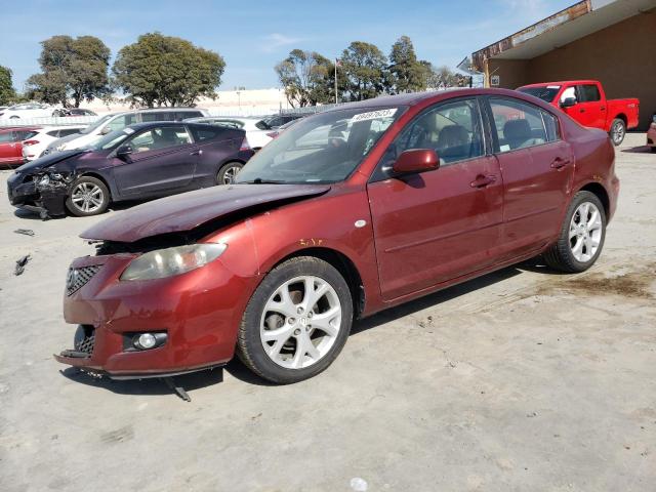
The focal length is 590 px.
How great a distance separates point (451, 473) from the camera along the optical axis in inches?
97.3

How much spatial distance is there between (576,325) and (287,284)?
2.02m

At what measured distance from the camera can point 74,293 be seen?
3.36m

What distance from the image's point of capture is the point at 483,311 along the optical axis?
431 centimetres

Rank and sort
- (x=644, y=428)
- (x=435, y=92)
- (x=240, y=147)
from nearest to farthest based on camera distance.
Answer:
(x=644, y=428) → (x=435, y=92) → (x=240, y=147)

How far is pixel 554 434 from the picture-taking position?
2705 mm

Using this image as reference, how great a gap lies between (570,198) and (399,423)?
2.80 meters

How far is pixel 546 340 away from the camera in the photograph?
373 cm

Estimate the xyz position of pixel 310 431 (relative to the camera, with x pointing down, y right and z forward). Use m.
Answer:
(0.89, -0.09, 2.87)

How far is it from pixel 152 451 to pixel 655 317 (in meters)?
3.30

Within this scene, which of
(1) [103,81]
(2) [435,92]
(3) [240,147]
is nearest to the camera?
(2) [435,92]

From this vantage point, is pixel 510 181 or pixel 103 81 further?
pixel 103 81

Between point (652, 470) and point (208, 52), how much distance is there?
74.5 m

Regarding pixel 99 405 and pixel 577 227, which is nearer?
pixel 99 405

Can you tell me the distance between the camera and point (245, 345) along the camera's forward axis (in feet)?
10.3

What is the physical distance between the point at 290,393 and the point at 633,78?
26.0 metres

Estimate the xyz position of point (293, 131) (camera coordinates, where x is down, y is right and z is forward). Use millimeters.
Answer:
(-900, -270, 4668)

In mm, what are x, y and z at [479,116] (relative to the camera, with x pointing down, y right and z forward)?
(-952, 1110, 4352)

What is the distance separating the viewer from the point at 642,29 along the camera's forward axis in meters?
23.8

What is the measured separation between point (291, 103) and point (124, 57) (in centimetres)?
2372

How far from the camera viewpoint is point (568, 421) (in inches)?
110

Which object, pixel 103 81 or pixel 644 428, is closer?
pixel 644 428

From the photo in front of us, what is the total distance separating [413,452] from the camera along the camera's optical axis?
8.62ft
